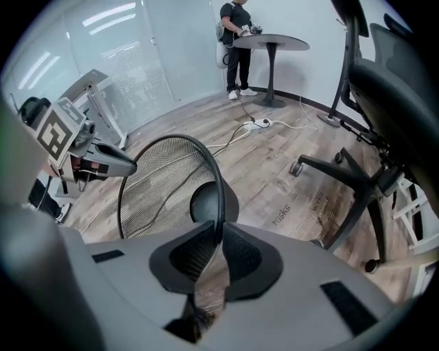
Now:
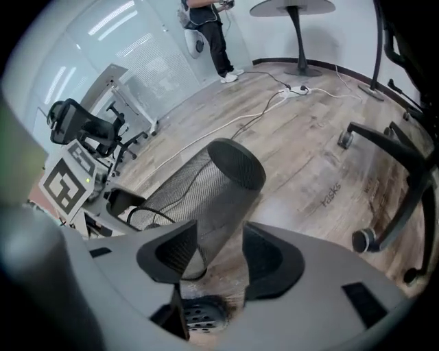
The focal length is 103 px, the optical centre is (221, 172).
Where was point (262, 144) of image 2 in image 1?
[225, 174]
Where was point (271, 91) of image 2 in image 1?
[237, 122]
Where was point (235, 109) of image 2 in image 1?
[204, 137]
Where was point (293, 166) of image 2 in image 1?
[249, 193]
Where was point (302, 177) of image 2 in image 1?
[256, 202]
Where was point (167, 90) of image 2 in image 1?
[142, 105]
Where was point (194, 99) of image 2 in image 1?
[167, 118]
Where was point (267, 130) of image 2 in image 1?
[230, 161]
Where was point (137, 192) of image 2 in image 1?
[104, 213]
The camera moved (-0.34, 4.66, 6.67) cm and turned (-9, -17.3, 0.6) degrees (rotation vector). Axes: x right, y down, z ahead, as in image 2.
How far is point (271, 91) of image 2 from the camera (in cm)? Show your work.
In image 1: (237, 122)
Lens distortion: too large to triangulate
Depth ≈ 62.1 cm
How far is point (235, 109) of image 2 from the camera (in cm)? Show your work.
In image 1: (204, 137)
Lens distortion: too large to triangulate
Depth ≈ 64.3 cm
